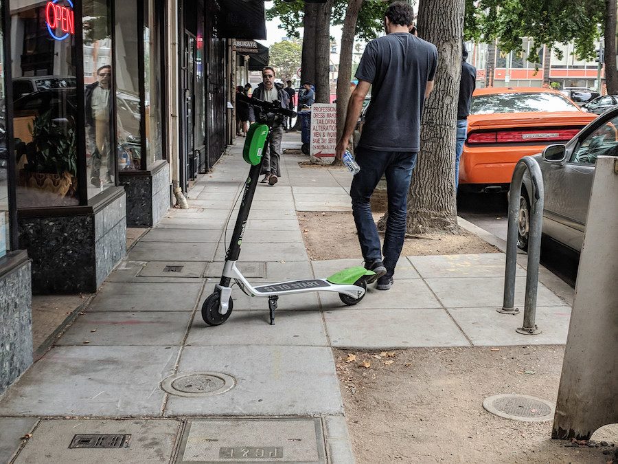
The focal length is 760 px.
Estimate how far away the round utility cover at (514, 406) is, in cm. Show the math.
Opposite edges: (482, 401), (554, 413)
Actual span ≈ 35.5 cm
Span in the image = √((554 − 482)² + (413 − 401)²) = 73 px
Distance from the camera = focal length × actual span / span in the image = 760 × 35.5 / 73 = 369.6 cm
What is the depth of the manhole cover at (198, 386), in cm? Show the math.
Opposite edges: (160, 387), (236, 381)
Actual span ≈ 38.9 cm
Span in the image = √((236 − 160)² + (387 − 381)²) = 76 px
Distance from the camera = focal length × actual span / span in the image = 760 × 38.9 / 76 = 389.0 cm
